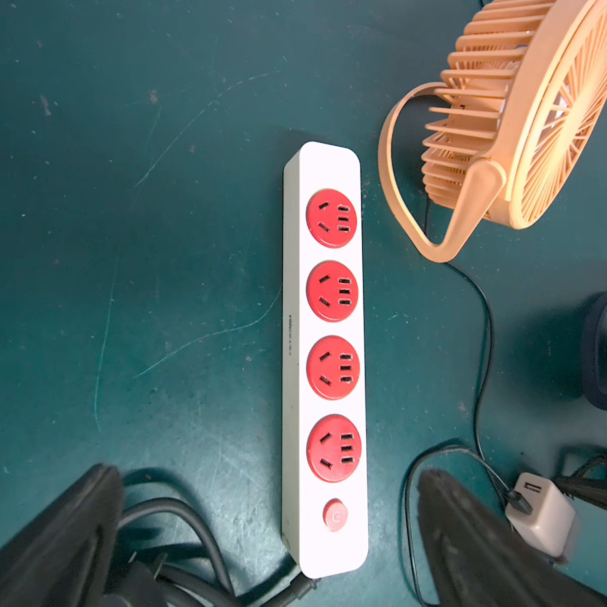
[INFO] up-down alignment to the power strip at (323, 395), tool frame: 5.2 cm down
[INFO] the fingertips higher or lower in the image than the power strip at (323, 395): Lower
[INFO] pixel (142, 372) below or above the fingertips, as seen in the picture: Above
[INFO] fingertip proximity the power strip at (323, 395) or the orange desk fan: The power strip
